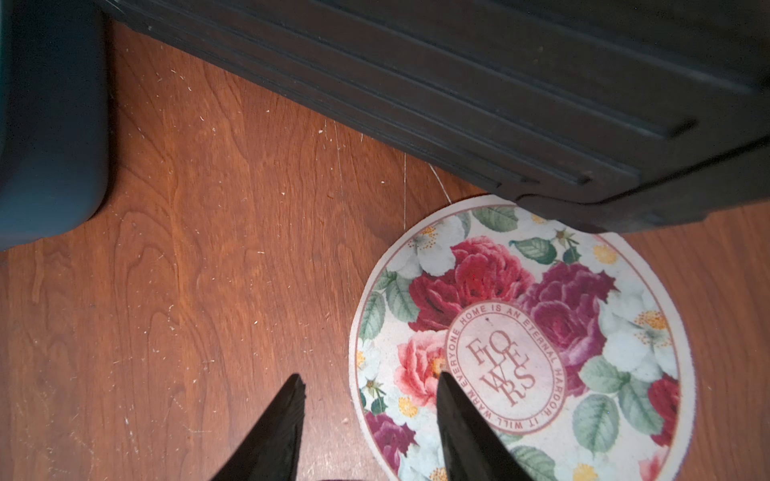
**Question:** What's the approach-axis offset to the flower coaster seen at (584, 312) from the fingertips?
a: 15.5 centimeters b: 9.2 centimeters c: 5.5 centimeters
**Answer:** c

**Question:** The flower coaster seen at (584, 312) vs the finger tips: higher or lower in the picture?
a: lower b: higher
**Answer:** b

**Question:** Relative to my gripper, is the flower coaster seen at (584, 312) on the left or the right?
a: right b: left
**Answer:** a

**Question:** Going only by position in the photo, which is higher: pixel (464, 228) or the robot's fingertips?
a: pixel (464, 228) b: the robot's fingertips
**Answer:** a

